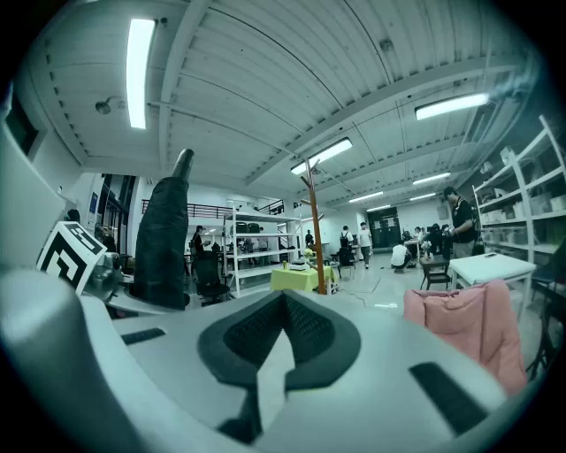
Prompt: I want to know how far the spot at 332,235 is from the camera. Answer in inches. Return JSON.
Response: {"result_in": 214.9}

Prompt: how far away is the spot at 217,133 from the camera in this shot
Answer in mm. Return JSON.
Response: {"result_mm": 1527}

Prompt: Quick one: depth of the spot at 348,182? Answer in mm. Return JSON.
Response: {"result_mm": 3460}

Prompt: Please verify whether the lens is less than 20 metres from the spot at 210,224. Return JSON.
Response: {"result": true}

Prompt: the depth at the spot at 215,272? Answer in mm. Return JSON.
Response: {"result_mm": 2222}

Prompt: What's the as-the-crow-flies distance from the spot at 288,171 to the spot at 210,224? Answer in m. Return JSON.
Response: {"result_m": 5.828}

